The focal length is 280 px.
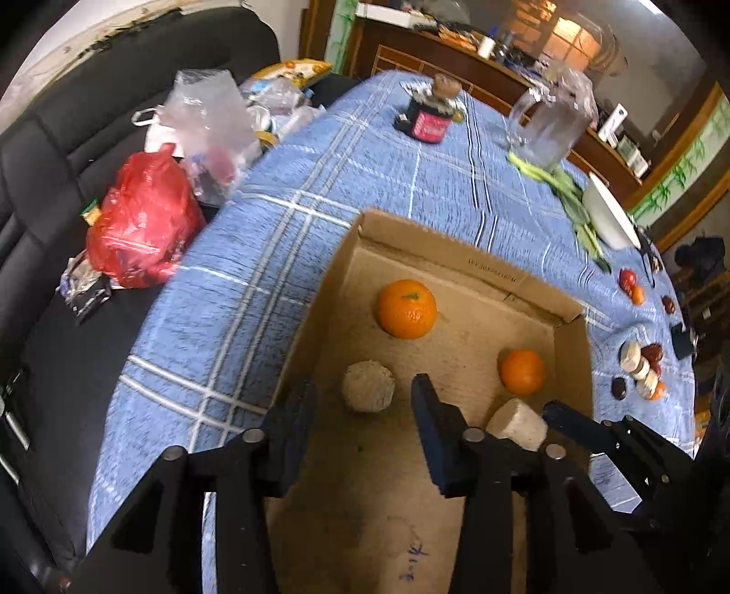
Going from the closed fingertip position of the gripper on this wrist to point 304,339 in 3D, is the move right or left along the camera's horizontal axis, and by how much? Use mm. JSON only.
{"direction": "left", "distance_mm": 29}

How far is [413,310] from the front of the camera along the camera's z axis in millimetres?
154

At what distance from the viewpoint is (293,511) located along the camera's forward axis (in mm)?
116

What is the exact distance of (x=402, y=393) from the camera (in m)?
0.159

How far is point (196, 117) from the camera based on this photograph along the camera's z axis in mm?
361

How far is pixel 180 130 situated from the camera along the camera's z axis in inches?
15.11

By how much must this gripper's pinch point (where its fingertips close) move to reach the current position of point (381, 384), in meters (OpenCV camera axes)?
(0.009, 0.005, 0.009)

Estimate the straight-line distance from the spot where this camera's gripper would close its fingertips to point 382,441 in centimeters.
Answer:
4.2

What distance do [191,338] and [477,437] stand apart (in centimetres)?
14.9

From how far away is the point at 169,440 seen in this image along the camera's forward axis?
109 mm

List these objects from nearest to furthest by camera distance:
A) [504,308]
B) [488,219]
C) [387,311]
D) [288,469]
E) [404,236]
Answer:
[288,469]
[387,311]
[404,236]
[504,308]
[488,219]

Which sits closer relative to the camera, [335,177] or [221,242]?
[221,242]

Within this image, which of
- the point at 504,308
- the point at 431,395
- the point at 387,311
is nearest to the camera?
the point at 431,395

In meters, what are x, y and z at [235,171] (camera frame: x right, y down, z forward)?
(-0.281, -0.297, 0.512)

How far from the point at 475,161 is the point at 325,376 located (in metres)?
0.318

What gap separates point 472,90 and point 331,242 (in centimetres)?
90.0

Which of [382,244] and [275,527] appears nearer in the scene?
[275,527]

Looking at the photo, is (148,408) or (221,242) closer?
(148,408)

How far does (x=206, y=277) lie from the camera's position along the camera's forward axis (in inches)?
6.14

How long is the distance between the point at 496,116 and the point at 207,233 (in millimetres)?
554

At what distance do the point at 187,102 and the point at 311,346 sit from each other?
1.726ft

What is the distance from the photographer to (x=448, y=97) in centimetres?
24.1

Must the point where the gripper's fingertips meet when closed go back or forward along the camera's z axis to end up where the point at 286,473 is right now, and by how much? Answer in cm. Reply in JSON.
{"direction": "back", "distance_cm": 6.2}

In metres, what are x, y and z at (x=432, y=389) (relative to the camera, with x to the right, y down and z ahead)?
(0.026, 0.032, 0.103)

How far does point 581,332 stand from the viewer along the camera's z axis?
18.2 cm

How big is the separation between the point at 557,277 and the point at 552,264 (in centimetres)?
1.5

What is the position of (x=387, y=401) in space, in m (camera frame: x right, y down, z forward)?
(0.012, 0.048, 0.138)
